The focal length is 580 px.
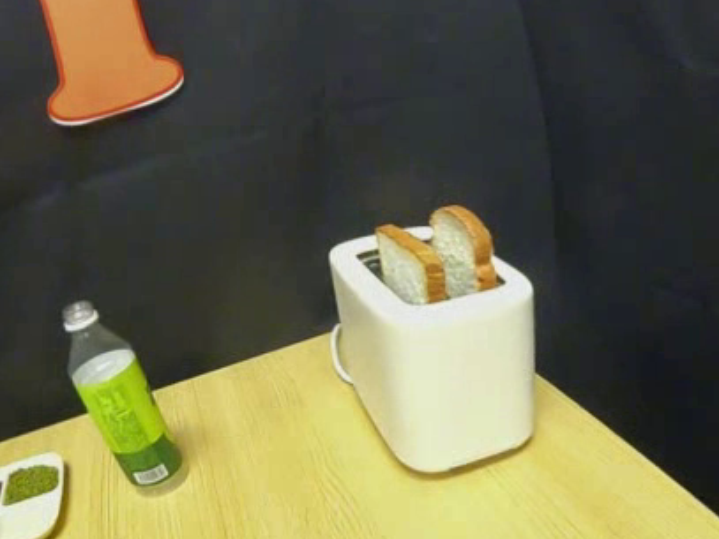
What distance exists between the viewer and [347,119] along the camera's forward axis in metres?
0.73

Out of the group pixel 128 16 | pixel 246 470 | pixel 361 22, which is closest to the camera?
pixel 246 470

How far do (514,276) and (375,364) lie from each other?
0.14 metres

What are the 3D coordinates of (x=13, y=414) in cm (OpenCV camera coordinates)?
(-48.2, 21.1, 66.1)

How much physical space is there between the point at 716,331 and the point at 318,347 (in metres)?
0.52

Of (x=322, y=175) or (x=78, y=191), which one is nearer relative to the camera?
(x=78, y=191)

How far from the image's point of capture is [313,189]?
74.2 centimetres

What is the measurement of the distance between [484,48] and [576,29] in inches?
5.50

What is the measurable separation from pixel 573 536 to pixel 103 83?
0.71 meters

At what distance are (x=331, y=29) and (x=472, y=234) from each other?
1.461 ft

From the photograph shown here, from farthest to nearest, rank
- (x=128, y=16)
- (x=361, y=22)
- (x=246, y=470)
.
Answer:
(x=361, y=22), (x=128, y=16), (x=246, y=470)

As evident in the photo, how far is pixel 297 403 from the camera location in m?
0.59

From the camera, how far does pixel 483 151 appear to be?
80.2 centimetres

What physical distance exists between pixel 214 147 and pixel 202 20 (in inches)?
7.63

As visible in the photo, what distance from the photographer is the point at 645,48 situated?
2.023 ft

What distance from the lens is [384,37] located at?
2.334 feet

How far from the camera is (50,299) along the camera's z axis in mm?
651

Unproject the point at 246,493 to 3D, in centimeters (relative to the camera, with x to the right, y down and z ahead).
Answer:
(-9.8, 22.1, 45.4)

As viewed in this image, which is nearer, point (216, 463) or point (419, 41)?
point (216, 463)

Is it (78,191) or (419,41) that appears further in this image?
(419,41)

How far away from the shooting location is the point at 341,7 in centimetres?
68.2

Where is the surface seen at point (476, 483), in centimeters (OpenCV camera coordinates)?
(9.7, 18.8, 41.6)

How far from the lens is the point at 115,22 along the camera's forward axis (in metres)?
0.59
